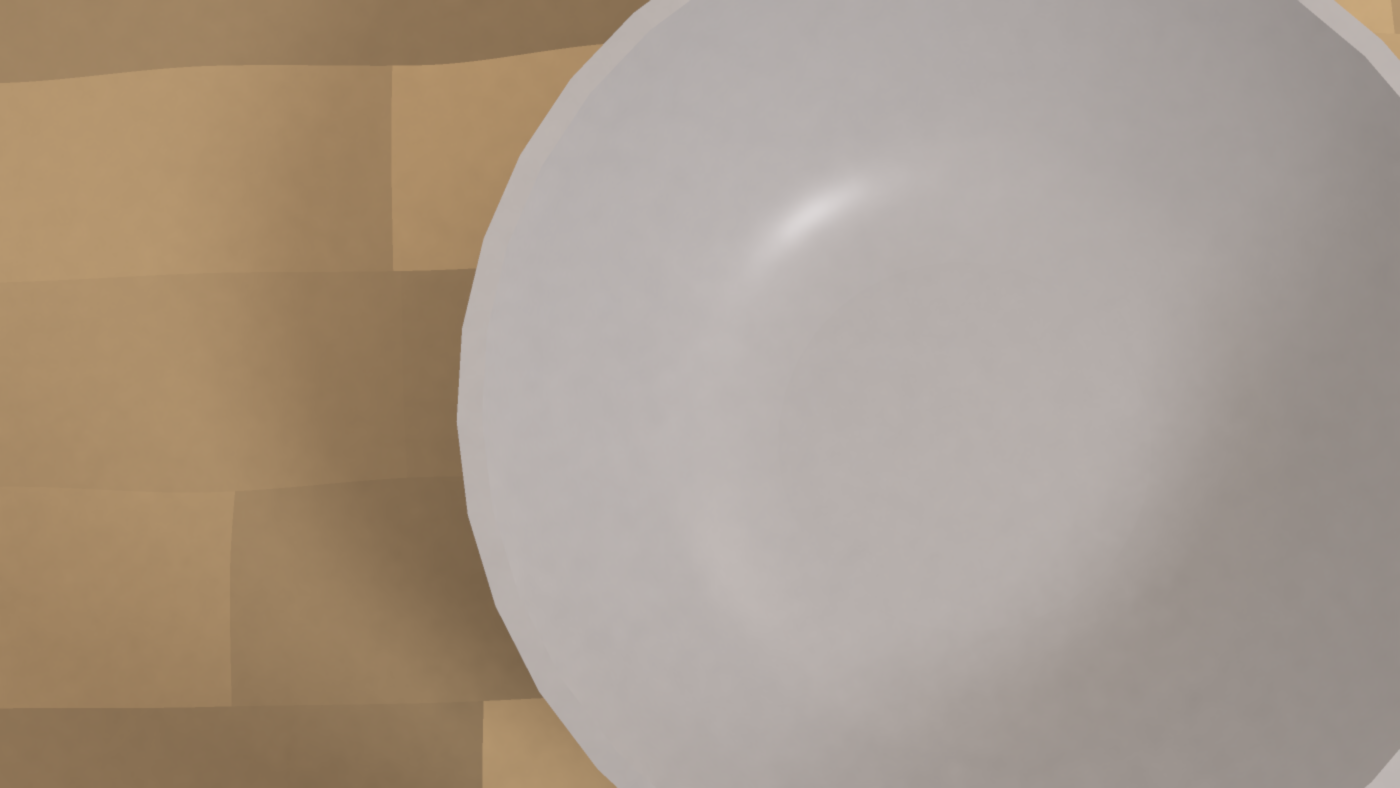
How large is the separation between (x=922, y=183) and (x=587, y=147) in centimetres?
5.4

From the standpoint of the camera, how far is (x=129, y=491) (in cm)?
31.8

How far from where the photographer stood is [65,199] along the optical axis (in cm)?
32.5

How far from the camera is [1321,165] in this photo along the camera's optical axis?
0.978 ft

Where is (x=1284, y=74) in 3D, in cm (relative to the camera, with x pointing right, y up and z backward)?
(7.5, 4.1, -29.4)

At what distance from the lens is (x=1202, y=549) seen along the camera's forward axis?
311 millimetres

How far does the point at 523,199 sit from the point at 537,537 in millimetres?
42

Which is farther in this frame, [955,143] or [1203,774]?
[955,143]

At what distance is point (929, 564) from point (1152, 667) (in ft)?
0.106

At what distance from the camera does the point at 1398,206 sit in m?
0.291

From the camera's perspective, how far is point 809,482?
313 mm

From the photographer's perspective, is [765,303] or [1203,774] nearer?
[1203,774]

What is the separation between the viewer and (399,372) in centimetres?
32.0

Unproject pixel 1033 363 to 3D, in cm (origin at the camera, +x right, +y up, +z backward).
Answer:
(4.6, 0.4, -31.6)

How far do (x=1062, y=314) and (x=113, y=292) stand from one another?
132 millimetres

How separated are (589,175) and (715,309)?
0.032 metres

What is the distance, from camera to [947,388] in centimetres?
31.5

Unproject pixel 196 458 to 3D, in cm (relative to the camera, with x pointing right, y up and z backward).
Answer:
(-7.0, -0.9, -31.8)

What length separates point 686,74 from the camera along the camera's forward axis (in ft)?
0.969

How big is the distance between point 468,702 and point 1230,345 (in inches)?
4.50
